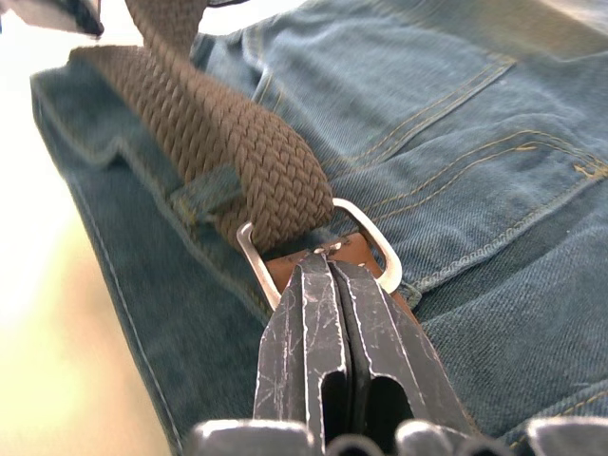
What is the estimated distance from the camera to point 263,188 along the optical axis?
111mm

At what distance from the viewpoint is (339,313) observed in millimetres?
69

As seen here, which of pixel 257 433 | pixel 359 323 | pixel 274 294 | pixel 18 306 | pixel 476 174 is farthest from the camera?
pixel 476 174

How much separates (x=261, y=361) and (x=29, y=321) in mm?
108

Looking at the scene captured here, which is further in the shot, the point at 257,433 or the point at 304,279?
the point at 304,279

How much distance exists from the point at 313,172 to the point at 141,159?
0.076m

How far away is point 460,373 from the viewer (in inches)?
4.25

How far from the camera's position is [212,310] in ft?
0.395

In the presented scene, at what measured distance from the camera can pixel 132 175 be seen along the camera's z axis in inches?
6.20

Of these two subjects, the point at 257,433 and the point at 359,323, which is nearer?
the point at 257,433

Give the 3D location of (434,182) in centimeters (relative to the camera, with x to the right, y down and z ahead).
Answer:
(5.6, -1.9, 16.1)

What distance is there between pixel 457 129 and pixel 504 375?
0.126m

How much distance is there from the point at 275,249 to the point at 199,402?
50 millimetres

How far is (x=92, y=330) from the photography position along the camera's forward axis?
0.125 m

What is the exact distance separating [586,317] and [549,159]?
0.084 meters

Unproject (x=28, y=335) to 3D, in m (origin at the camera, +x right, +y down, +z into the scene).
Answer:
(-0.092, 0.036, 0.123)

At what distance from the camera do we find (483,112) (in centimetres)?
20.1

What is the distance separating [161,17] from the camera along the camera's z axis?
13.3 cm

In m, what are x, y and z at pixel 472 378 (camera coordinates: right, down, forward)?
(0.048, 0.043, 0.107)

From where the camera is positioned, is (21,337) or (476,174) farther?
(476,174)

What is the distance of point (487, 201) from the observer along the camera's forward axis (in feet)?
0.497

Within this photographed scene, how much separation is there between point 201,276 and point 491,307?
0.316 ft

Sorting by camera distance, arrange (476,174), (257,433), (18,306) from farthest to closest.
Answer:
(476,174) > (18,306) > (257,433)
